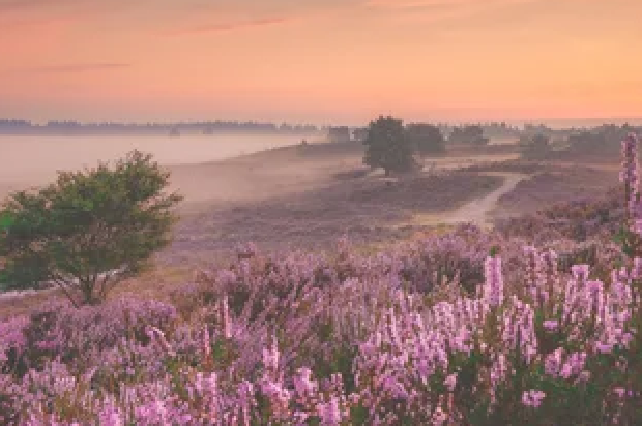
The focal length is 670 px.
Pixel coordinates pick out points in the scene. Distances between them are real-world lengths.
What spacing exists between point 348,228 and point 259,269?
32937 millimetres

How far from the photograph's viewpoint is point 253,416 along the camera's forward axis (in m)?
3.06

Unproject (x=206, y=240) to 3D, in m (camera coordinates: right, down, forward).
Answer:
(-8.29, 2.15, 50.20)

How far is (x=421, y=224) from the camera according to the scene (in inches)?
1676

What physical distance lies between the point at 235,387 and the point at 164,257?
133 ft

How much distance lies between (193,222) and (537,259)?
5969 cm

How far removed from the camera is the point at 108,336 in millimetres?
9038

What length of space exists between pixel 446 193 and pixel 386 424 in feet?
181

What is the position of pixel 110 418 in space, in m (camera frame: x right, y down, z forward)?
(-0.83, 0.83, 2.73)

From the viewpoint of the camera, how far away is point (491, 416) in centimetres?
265

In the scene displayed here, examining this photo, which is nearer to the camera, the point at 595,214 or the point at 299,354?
the point at 299,354

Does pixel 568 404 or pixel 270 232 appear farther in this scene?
pixel 270 232

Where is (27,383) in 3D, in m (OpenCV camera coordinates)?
(-2.61, 1.55, 6.21)

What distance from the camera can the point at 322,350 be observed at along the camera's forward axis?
5242 millimetres

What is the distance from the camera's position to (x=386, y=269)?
1068 centimetres

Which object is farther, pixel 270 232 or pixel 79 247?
pixel 270 232

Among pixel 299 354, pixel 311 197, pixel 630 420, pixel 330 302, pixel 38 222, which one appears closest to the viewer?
pixel 630 420

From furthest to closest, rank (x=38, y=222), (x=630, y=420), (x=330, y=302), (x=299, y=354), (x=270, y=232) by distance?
(x=270, y=232) > (x=38, y=222) > (x=330, y=302) > (x=299, y=354) > (x=630, y=420)

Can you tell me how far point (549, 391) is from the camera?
97.5 inches

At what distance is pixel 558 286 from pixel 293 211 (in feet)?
178

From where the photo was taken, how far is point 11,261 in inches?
1090

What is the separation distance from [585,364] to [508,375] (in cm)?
32

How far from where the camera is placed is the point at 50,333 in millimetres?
9741
